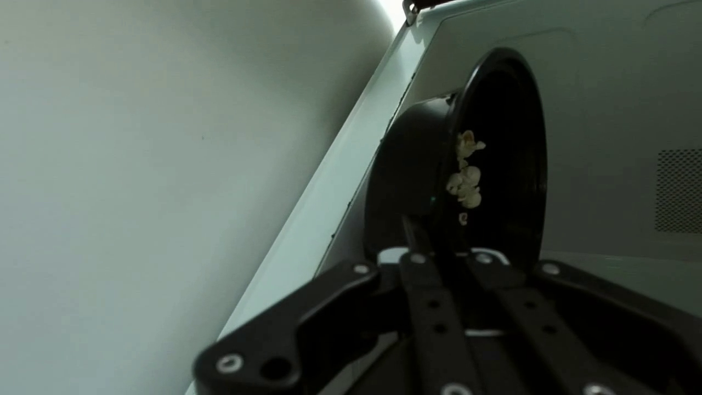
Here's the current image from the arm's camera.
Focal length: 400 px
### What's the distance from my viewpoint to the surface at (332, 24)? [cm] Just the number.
30.3

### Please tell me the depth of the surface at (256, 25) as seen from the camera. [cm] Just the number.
24.4

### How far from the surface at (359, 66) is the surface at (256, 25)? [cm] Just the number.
11.1

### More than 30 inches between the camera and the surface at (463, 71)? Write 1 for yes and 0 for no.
0

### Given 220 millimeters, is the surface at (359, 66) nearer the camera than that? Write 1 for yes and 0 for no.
0

